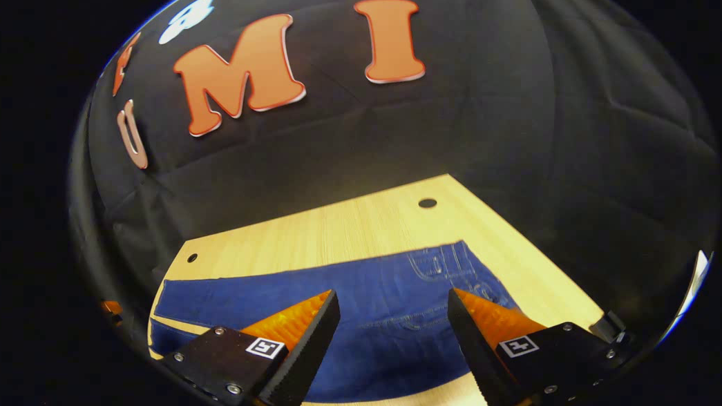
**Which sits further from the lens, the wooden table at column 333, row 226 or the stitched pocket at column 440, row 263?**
The wooden table.

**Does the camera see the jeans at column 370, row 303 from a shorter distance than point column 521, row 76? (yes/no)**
Yes.

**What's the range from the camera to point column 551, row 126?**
Roughly 0.524m.

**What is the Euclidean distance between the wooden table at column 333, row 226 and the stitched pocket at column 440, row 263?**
Roughly 0.325m.

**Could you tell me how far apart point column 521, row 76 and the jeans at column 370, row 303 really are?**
Roughly 0.866m.

